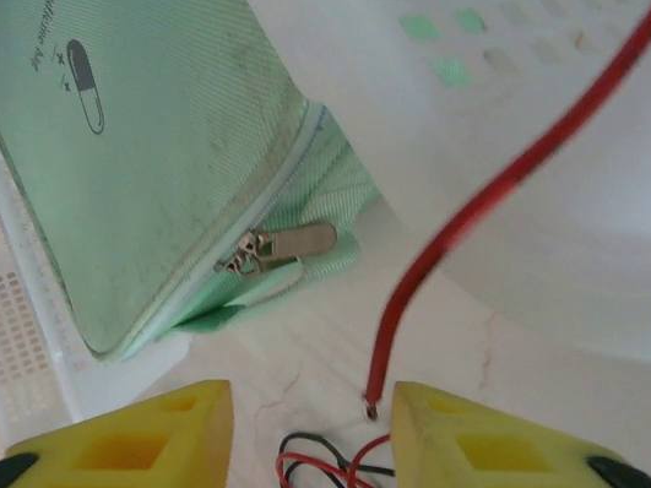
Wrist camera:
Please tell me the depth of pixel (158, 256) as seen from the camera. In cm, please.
18.5 centimeters
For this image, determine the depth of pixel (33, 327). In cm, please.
54.5 centimeters
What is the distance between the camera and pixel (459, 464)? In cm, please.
6.4 centimeters
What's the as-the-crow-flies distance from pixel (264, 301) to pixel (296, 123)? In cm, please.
9.4 centimeters
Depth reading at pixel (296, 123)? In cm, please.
11.5 centimeters
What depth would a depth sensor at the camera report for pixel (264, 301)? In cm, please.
19.2 centimeters
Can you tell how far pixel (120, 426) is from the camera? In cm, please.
7.2 centimeters
